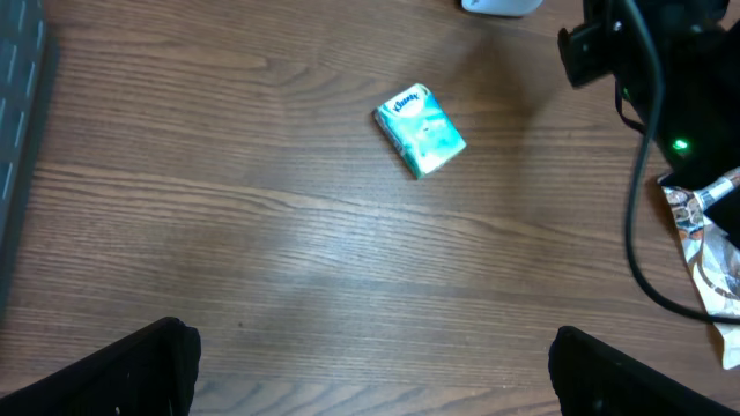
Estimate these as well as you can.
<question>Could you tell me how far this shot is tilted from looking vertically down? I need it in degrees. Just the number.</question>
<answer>14</answer>
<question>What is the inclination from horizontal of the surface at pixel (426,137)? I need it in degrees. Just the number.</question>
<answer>2</answer>
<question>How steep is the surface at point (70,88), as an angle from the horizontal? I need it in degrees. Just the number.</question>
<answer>0</answer>
